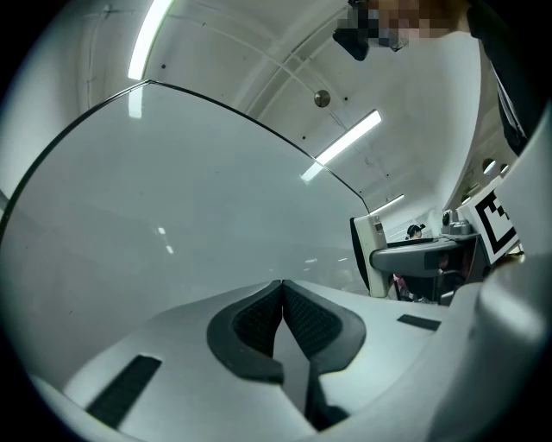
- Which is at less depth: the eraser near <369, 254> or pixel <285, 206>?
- The eraser near <369, 254>.
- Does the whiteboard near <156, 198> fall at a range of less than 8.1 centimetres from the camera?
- No.
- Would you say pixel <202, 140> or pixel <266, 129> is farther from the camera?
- Pixel <266, 129>.
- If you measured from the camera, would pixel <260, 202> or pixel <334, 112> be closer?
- Pixel <260, 202>.
